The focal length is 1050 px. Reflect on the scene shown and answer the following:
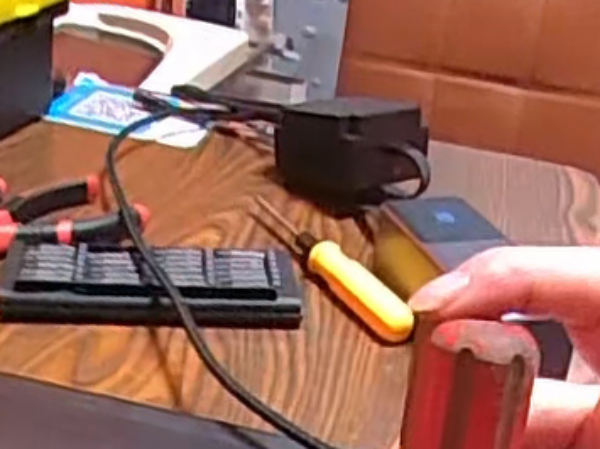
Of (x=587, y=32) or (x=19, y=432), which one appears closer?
(x=19, y=432)

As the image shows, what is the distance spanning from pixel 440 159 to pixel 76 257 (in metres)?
0.32

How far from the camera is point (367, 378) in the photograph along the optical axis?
1.679 feet

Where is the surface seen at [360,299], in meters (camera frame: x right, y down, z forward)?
(0.032, 0.040, 0.557)

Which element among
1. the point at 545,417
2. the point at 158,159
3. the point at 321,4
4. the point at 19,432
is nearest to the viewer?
the point at 545,417

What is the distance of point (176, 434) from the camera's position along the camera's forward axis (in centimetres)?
43.0

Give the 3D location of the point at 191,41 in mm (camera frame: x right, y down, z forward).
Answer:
(-123, -208, 1186)

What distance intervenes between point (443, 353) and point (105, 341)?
345 mm

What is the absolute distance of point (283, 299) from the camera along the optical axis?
1.791 feet

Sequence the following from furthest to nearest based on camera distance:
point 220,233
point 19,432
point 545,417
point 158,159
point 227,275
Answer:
point 158,159
point 220,233
point 227,275
point 19,432
point 545,417

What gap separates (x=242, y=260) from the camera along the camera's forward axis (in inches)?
22.48

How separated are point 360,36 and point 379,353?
2.831 ft

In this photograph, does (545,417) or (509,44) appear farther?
(509,44)

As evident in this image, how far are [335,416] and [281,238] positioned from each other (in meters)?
0.17

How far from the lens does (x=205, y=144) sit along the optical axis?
754 mm

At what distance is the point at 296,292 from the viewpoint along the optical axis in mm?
560

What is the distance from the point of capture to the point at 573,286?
205mm

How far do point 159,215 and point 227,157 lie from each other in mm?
116

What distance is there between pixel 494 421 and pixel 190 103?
64.3 cm

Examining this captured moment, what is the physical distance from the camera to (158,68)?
1.22 m

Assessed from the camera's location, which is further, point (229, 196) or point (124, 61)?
point (124, 61)

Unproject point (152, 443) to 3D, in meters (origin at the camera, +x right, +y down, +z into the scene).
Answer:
(-0.059, 0.087, 0.416)

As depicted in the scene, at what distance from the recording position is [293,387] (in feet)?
1.63
